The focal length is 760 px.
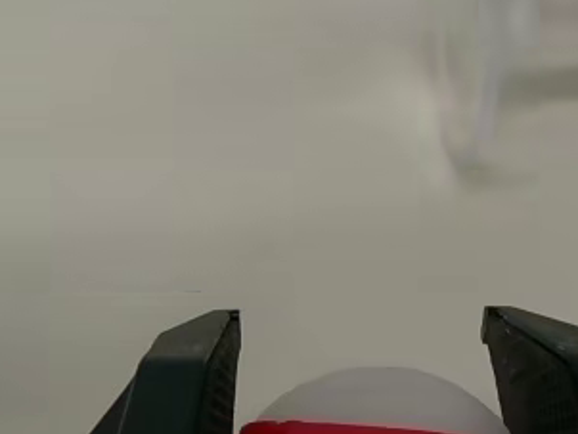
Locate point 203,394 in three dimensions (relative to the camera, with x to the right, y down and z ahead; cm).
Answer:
(-0.8, 1.7, 7.1)

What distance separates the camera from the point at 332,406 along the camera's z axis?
0.266 feet

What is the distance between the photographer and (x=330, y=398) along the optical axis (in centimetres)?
8.2

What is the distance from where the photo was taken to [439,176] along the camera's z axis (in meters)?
0.20

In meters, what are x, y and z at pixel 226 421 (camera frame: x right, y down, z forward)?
(-0.007, 0.022, 0.080)

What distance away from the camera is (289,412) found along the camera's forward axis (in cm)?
8.2

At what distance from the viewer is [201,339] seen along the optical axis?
0.08 meters

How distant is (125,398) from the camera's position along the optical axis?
71mm

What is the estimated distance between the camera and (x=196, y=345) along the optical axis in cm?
7.9

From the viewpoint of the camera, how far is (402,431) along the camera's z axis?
7.7 cm

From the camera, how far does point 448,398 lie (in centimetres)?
8.1
